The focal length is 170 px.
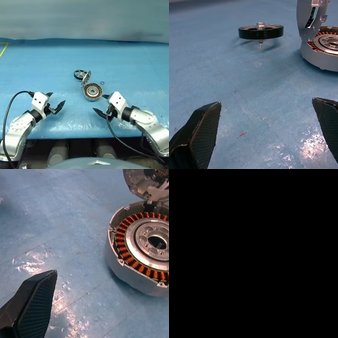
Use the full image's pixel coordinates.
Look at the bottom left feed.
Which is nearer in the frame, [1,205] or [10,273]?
[10,273]

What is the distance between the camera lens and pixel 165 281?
0.138 meters

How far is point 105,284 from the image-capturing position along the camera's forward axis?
0.161 meters

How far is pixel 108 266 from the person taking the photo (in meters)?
0.172

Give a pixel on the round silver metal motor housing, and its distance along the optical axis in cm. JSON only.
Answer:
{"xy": [158, 257], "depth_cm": 14.7}

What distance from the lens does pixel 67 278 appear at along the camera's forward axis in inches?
6.43

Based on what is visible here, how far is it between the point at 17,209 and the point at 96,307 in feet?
0.473

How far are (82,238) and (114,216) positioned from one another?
4.5 centimetres

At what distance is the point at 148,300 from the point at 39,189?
0.189 m

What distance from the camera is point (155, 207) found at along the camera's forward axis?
181mm

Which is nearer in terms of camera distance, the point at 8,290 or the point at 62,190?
the point at 8,290

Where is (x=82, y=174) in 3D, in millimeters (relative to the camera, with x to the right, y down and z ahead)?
(-3, -117, 252)

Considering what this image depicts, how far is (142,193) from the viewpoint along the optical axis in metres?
0.174

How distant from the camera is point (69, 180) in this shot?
0.242m

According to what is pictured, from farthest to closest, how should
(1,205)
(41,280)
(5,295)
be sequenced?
(1,205)
(5,295)
(41,280)

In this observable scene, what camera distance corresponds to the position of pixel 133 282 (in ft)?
0.471

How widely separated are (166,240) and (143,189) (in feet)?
0.187

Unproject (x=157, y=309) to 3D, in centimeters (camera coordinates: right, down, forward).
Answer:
(6.6, 5.1, 14.9)
